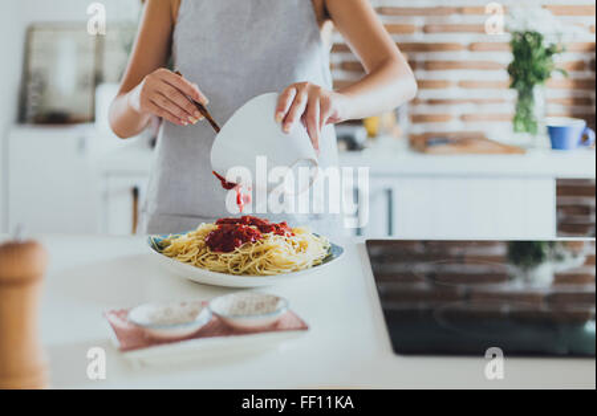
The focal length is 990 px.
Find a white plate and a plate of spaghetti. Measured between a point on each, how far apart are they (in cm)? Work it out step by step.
White plate: pixel (231, 277), depth: about 147.8 cm
Plate of spaghetti: pixel (244, 252), depth: about 155.5 cm
Gap across the image: about 3.8 cm
Depth gap = 155.5 - 147.8 = 7.7 cm
Total distance = sqrt(gap across the image^2 + depth gap^2) = sqrt(3.8^2 + 7.7^2) = 8.6 cm
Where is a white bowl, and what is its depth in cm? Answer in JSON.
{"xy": [262, 142], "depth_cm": 151.9}
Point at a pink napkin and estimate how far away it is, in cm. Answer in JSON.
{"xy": [207, 330], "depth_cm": 128.1}
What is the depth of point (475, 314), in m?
1.400
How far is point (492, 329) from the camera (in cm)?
134.9
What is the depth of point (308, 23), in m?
2.030
